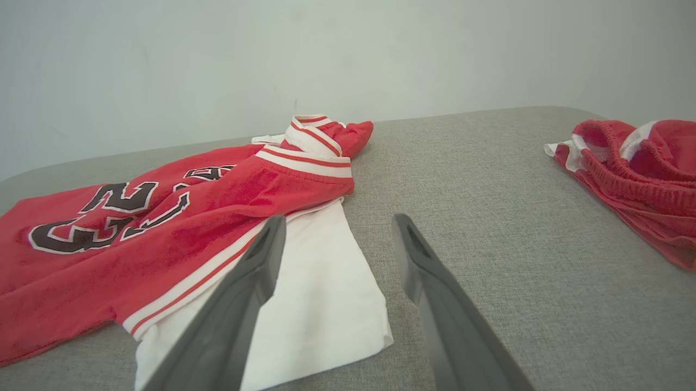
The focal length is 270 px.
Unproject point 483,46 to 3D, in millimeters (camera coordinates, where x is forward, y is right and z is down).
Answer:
(486, 248, -315)

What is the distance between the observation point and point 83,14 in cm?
47.1

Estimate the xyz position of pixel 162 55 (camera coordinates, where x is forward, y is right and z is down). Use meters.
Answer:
(0.512, -0.372, -0.320)

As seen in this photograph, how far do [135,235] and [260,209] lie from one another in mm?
93

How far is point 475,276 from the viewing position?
0.545 ft

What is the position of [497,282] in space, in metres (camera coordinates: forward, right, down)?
(0.161, 0.091, 0.041)

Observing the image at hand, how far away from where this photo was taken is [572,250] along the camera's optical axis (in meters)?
0.173

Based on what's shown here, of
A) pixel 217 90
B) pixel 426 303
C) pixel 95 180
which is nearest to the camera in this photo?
pixel 426 303

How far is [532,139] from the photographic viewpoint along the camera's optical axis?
0.296 meters

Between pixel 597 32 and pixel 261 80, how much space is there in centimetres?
63.9

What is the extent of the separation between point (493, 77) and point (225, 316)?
24.44 inches

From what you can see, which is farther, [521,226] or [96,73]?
[96,73]

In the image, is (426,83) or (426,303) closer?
(426,303)

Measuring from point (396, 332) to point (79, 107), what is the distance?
827 mm

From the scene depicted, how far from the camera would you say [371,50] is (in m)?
0.498

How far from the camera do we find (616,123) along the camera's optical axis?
226 millimetres

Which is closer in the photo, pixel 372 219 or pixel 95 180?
pixel 372 219

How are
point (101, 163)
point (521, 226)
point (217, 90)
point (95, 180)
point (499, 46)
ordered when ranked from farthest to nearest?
point (217, 90) → point (499, 46) → point (101, 163) → point (95, 180) → point (521, 226)

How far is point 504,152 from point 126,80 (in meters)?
0.717

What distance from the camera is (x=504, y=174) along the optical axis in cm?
24.3

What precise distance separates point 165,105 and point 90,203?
16.71 inches

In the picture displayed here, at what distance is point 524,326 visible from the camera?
141 mm

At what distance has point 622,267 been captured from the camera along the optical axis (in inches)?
6.26
